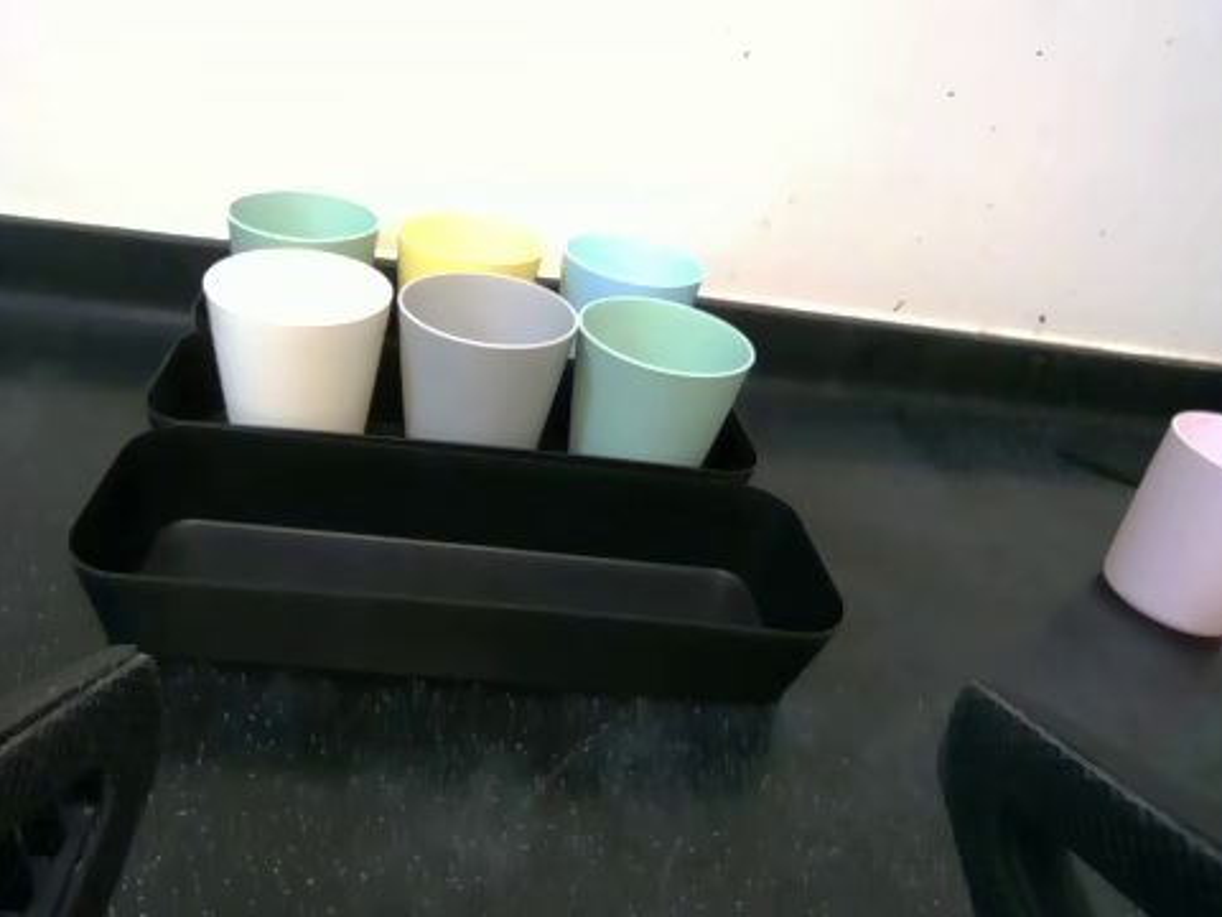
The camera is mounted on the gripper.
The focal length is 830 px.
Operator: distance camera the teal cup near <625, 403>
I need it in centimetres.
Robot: 36.6
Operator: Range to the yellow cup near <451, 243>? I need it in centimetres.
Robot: 47.3
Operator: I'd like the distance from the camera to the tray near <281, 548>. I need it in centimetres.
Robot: 34.2
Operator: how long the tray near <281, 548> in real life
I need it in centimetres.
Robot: 27.2
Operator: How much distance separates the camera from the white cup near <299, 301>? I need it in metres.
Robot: 0.381
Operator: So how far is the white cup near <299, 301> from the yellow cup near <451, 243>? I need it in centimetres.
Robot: 12.3
